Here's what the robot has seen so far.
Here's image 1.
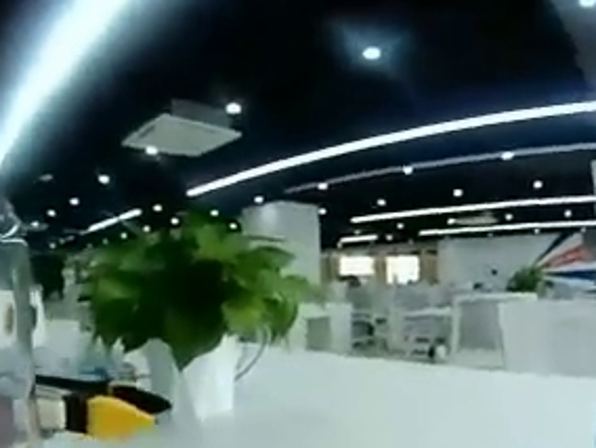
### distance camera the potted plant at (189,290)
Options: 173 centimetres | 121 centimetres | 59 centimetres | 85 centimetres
59 centimetres

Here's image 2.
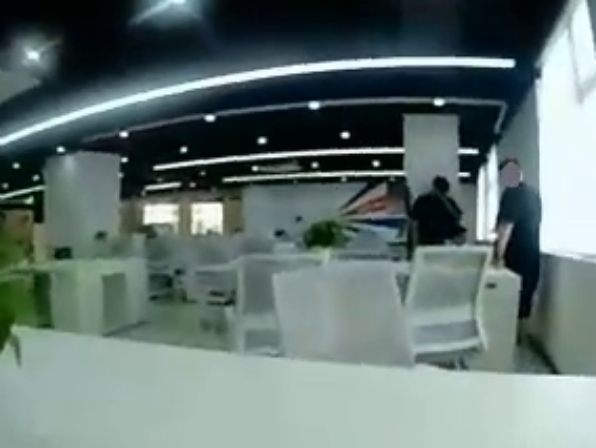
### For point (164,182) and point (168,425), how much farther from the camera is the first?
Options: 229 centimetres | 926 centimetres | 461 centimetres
461 centimetres

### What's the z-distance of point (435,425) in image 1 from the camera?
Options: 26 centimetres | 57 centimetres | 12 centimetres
57 centimetres

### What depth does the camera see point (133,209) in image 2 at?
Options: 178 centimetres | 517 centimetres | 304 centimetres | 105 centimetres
517 centimetres

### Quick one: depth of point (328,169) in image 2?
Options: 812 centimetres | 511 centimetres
511 centimetres

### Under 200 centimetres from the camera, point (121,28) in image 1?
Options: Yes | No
No

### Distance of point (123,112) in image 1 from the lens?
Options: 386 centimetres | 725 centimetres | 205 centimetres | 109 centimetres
386 centimetres

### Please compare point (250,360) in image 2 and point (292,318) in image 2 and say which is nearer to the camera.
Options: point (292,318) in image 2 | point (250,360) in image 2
point (250,360) in image 2

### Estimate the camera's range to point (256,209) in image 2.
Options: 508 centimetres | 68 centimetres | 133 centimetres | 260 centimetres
508 centimetres

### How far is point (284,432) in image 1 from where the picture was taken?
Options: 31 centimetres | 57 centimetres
57 centimetres

